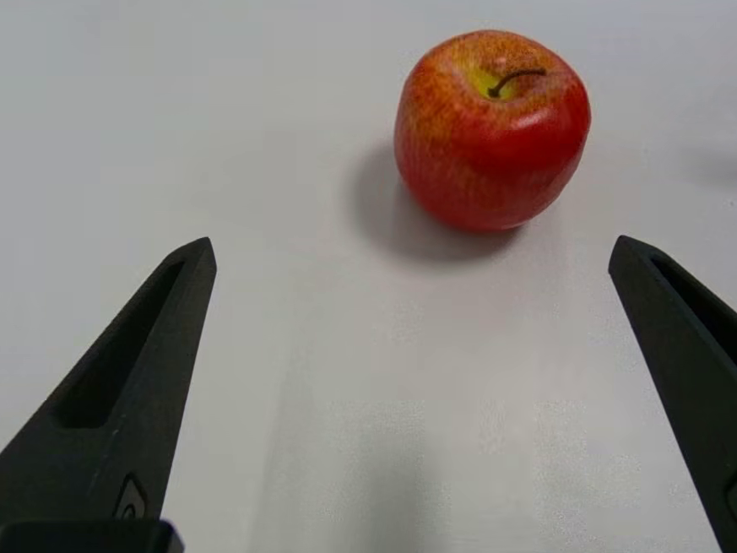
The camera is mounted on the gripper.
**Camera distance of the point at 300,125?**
About 0.281 m

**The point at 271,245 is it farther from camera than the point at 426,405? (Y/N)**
Y

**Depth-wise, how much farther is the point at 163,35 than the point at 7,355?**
About 0.088 m

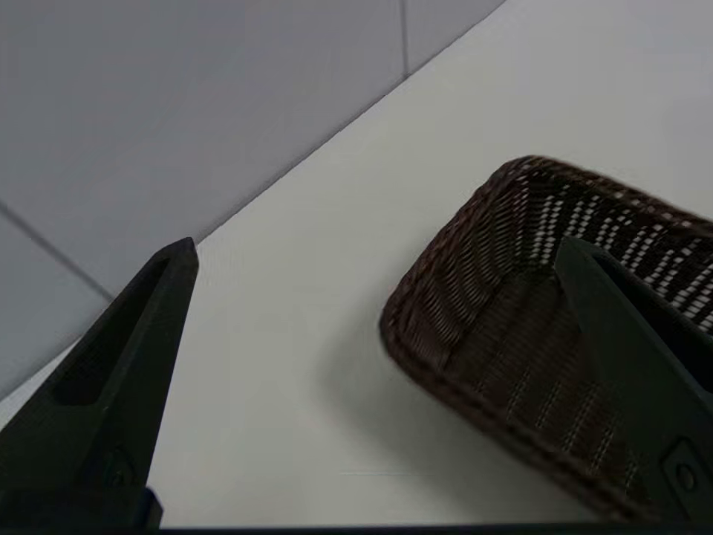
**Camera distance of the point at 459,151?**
About 0.502 m

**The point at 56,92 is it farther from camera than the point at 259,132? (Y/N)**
N

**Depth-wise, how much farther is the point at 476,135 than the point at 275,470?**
About 0.149 m

